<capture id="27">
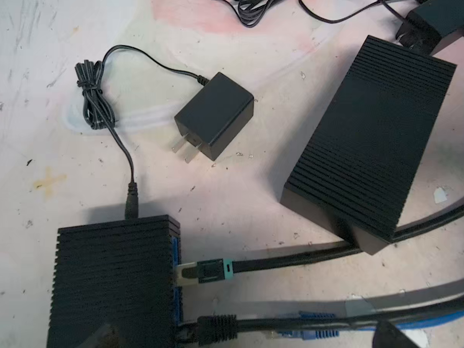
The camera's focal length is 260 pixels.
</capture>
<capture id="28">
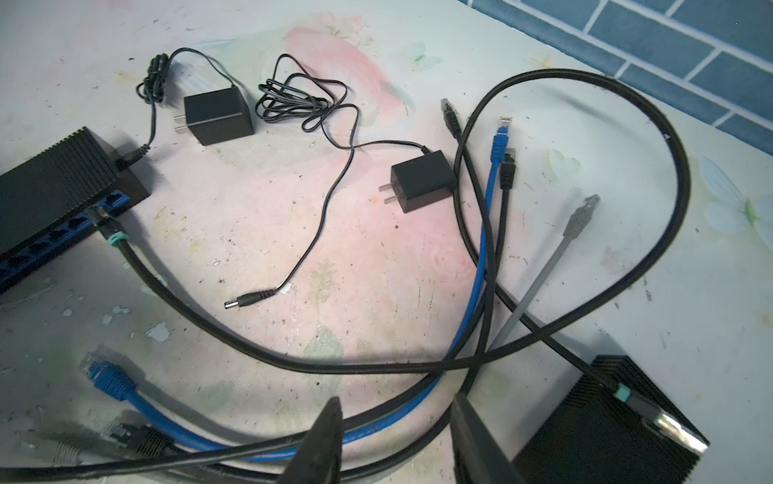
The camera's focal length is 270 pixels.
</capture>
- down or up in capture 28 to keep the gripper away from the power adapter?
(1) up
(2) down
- 2
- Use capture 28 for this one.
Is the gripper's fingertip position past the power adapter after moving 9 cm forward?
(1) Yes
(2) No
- 2
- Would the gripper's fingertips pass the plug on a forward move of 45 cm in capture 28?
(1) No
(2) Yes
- 2
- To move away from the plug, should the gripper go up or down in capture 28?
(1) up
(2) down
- 2
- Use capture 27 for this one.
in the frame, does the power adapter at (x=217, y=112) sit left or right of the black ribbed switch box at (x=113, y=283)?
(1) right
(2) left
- 1
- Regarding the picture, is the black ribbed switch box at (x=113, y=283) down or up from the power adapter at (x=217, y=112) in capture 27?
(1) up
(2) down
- 2
